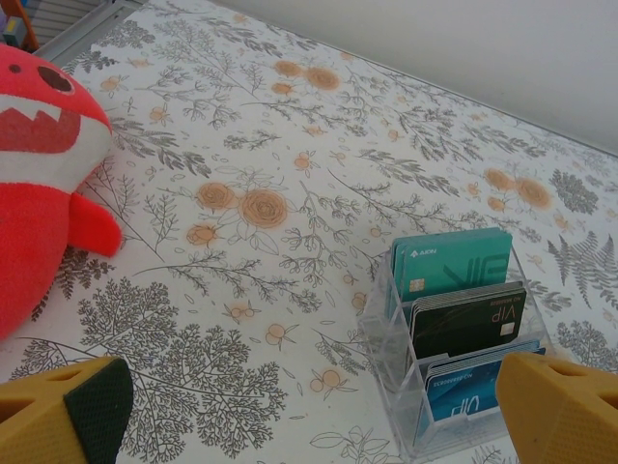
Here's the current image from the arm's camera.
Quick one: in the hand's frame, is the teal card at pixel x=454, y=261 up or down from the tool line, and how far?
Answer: down: 5.2 cm
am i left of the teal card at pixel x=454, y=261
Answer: yes
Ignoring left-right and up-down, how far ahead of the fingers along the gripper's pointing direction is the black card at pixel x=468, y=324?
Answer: 12.2 cm
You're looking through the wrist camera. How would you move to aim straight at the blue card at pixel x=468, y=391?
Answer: right: 9.6 cm; down: 11.3 cm
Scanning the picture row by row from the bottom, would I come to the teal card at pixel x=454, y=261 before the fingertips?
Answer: no
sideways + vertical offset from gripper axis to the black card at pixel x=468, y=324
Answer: right: 10.0 cm; down: 8.3 cm
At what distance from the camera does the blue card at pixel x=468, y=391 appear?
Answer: 22.7 cm
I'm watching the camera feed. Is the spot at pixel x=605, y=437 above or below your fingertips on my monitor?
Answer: below
